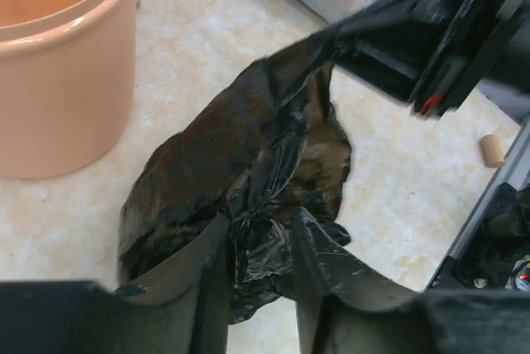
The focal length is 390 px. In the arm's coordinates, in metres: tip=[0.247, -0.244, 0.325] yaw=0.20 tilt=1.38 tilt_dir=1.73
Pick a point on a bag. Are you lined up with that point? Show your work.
Bag: at (236, 148)
Spot straight below the gripper: (197, 320)
Error right in the image: about -0.005 m (measured parallel to the ground, though from here the point appears right of the landing spot)
Error up in the image: about 0.058 m
Image right, in the arm's axes = (cos(yaw), sin(yaw)) = (cos(0.20), sin(0.20)) = (0.980, 0.199)
Image up, in the arm's axes = (-sin(yaw), cos(yaw)) = (-0.199, 0.980)
Move = error right * image right + error up * image up = -0.005 * (0.980, 0.199) + 0.058 * (-0.199, 0.980) = (-0.016, 0.056) m
New position = tip + move = (0.247, -0.244) + (-0.016, 0.056) = (0.231, -0.188) m
Distance to move = sqrt((-0.016)^2 + 0.056^2) = 0.058 m
Lined up (within 0.02 m)? 0.058 >= 0.02, so no
